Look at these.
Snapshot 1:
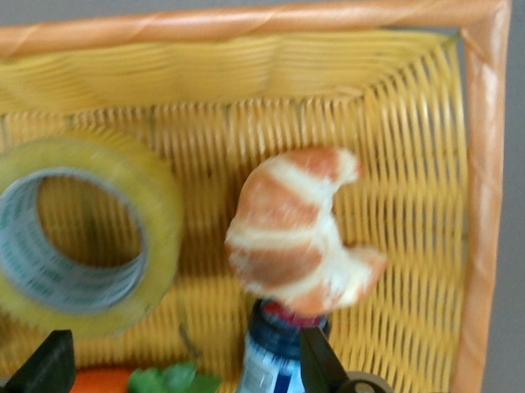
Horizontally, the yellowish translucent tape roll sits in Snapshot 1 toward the left.
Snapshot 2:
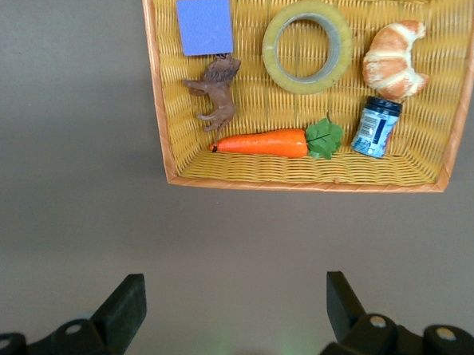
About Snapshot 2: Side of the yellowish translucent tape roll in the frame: right.
